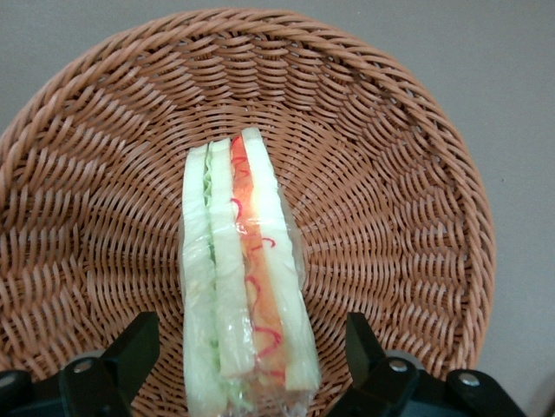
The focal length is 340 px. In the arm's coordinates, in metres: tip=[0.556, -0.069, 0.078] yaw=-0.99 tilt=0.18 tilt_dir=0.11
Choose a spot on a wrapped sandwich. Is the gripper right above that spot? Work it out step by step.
Wrapped sandwich: at (243, 278)
Spot straight below the gripper: (254, 320)
Gap right in the picture ≈ -0.005 m
Gap up in the picture ≈ 0.026 m
Picture right, in the arm's axes = (cos(yaw), sin(yaw)) = (cos(-0.99), sin(-0.99)) = (0.549, -0.836)
Picture up, in the arm's axes = (-sin(yaw), cos(yaw)) = (0.836, 0.549)
Move = gap right × picture right + gap up × picture up = -0.005 × (0.549, -0.836) + 0.026 × (0.836, 0.549) = (0.019, 0.018) m
Target = tip + move = (0.556, -0.069) + (0.019, 0.018) = (0.575, -0.051) m
Length of the move = √(0.019² + 0.018²) = 0.026 m
Lined up (within 0.02 m)? 0.026 ≥ 0.02, so no
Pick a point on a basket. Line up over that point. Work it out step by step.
Basket: at (391, 175)
Spot straight below the gripper: (254, 320)
Gap right in the picture ≈ 0.094 m
Gap up in the picture ≈ 0.077 m
Picture right, in the arm's axes = (cos(yaw), sin(yaw)) = (cos(-0.99), sin(-0.99)) = (0.549, -0.836)
Picture up, in the arm's axes = (-sin(yaw), cos(yaw)) = (0.836, 0.549)
Move = gap right × picture right + gap up × picture up = 0.094 × (0.549, -0.836) + 0.077 × (0.836, 0.549) = (0.116, -0.036) m
Target = tip + move = (0.556, -0.069) + (0.116, -0.036) = (0.672, -0.105) m
Length of the move = √(0.116² + (-0.036)²) = 0.121 m
Lined up to begin with (within 0.02 m)? 0.121 ≥ 0.02, so no
